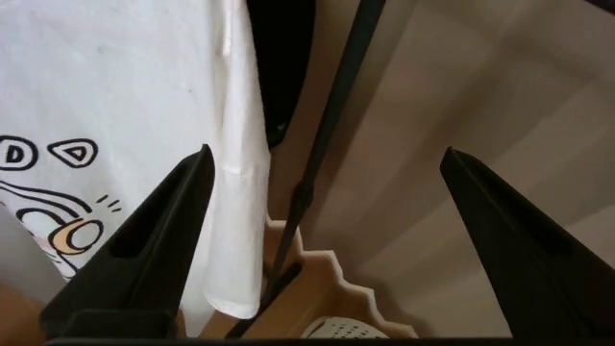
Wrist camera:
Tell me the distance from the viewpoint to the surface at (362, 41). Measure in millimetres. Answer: Approximately 256 millimetres.
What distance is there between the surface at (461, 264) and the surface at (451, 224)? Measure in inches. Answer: Just about 4.6 inches.
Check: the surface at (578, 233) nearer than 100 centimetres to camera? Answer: yes
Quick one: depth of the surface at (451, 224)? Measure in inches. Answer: I'd say 27.0 inches.
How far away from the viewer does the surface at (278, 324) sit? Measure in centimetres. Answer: The depth is 105.0 centimetres.
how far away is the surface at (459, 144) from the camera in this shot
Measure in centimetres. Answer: The depth is 56.6 centimetres.
